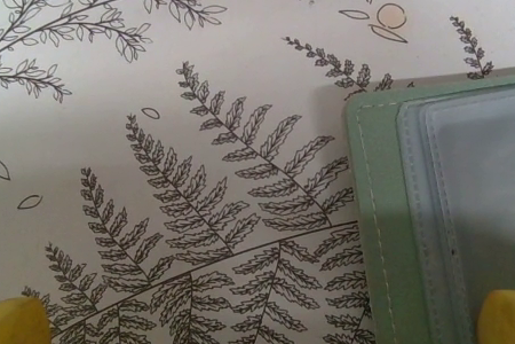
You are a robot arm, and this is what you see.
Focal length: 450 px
the pale sage-green wallet relative offset (hand frame):
right by 5 centimeters, up by 2 centimeters, forward by 2 centimeters
